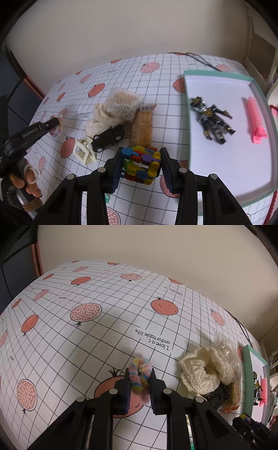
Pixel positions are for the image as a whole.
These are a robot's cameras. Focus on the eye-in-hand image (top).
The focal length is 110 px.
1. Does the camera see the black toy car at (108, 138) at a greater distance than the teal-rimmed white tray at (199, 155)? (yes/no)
yes
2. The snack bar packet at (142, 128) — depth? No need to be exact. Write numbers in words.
eighteen centimetres
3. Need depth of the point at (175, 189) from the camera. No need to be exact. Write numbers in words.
six centimetres
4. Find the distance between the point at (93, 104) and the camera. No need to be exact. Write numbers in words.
thirty centimetres
